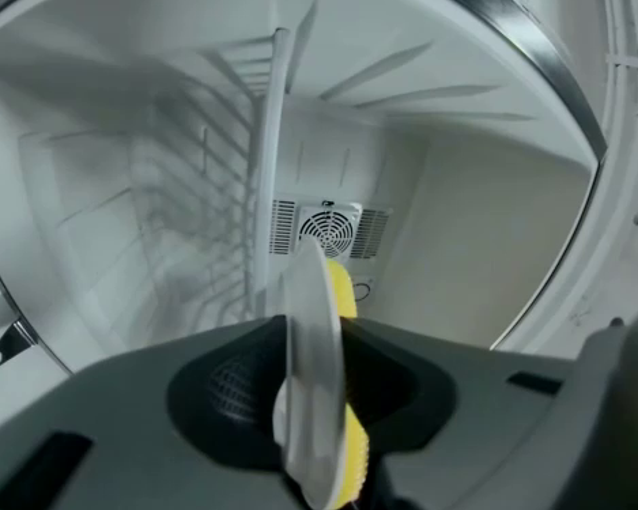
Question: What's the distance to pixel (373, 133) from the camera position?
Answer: approx. 0.232 meters

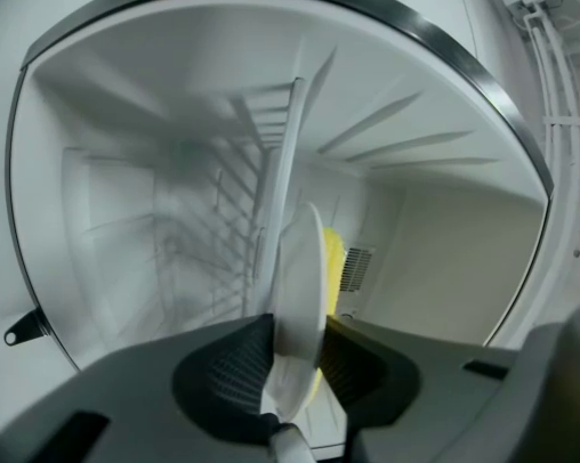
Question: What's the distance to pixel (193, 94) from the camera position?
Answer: approx. 0.089 meters

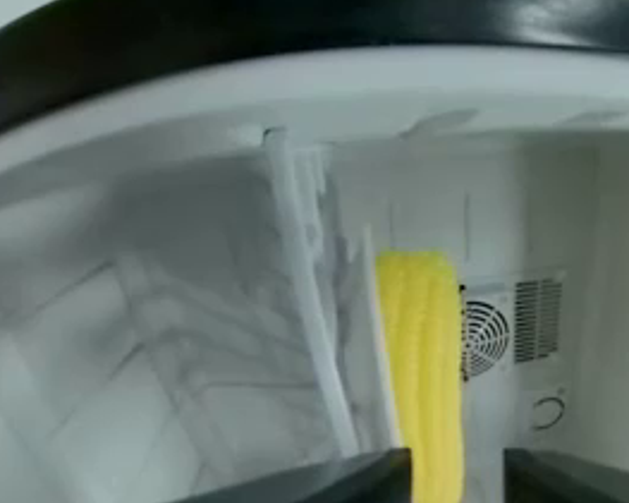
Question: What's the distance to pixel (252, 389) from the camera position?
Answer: approx. 0.336 meters

